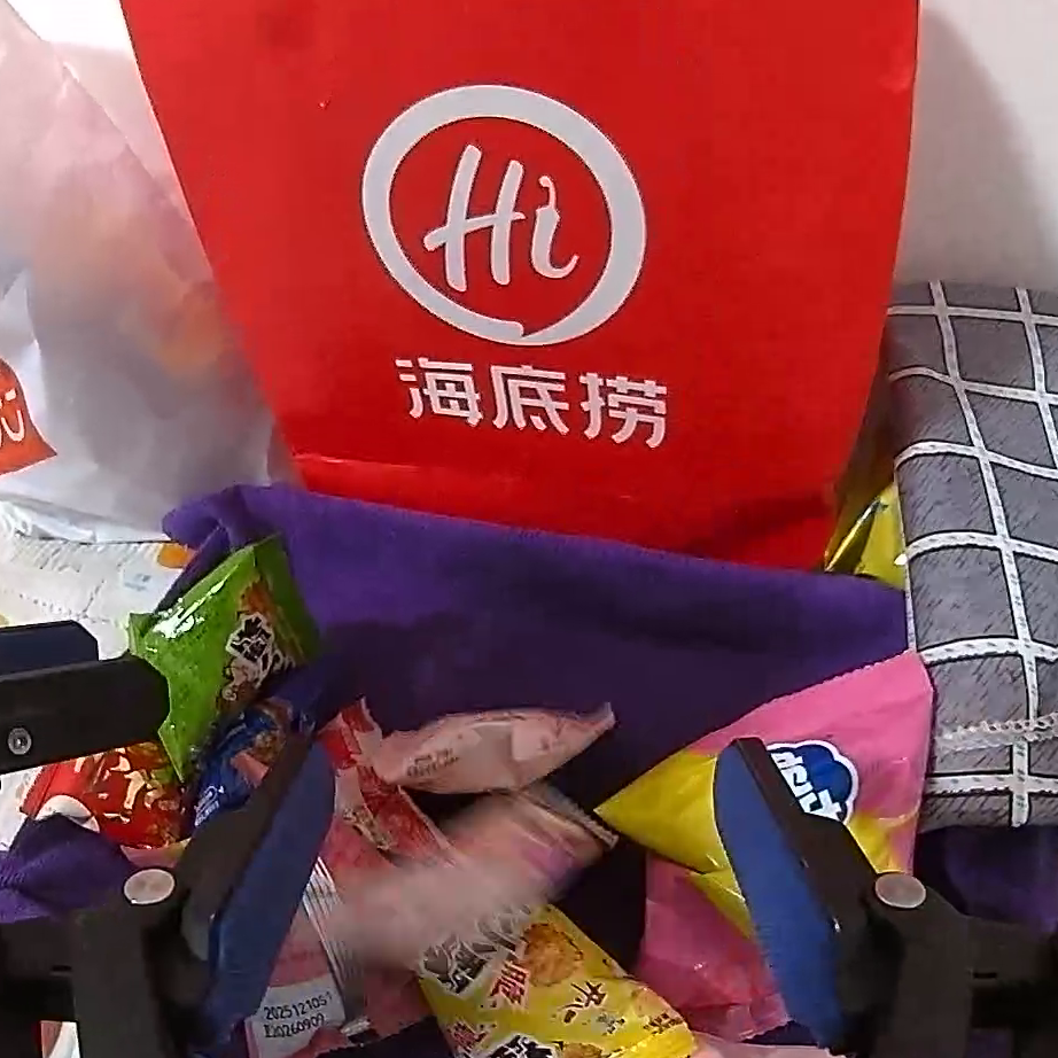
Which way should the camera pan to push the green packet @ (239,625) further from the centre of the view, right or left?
right
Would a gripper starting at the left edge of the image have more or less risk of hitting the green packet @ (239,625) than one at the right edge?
more
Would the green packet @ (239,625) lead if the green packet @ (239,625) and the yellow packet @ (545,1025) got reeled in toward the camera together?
no
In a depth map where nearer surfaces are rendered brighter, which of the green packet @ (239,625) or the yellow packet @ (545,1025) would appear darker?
the green packet
